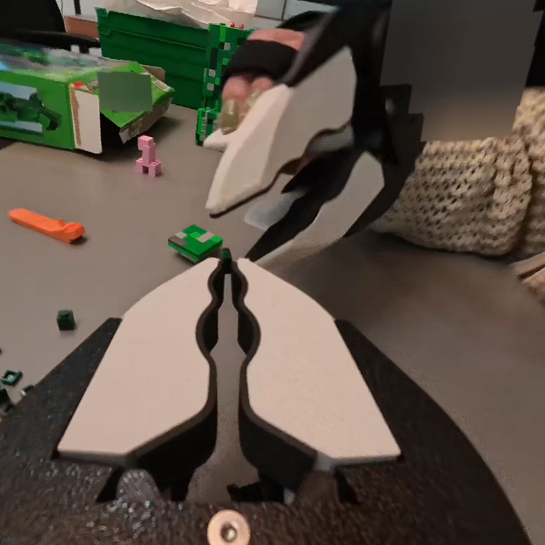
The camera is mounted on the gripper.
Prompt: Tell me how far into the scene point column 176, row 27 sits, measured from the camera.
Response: approx. 608 mm

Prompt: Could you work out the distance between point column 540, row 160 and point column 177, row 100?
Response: approx. 583 mm

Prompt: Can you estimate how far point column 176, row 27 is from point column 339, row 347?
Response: approx. 702 mm

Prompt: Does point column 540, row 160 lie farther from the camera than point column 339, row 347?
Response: yes

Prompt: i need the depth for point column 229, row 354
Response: approx. 215 mm

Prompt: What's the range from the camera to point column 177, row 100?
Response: approx. 679 mm

